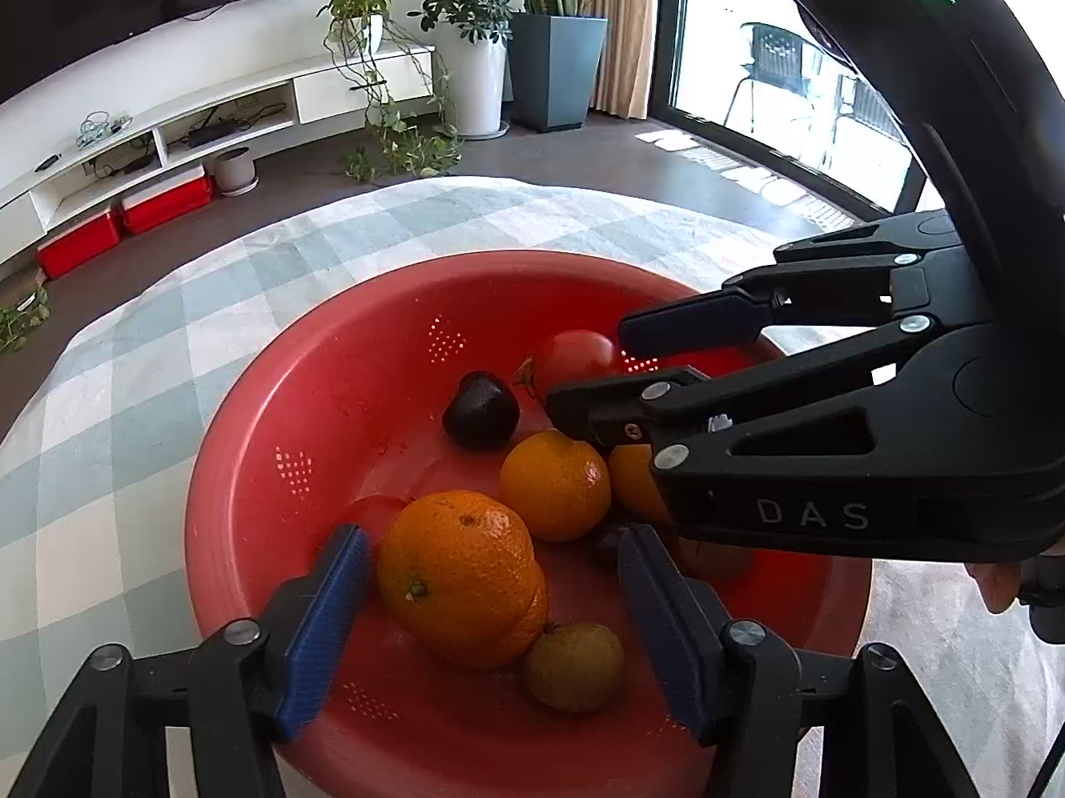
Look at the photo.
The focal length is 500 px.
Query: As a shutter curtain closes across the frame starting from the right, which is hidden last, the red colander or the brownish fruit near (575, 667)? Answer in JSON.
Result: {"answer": "the red colander"}
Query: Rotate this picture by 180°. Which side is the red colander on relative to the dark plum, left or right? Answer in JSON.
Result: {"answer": "right"}
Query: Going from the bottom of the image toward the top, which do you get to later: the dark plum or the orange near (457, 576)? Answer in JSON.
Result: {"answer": "the dark plum"}
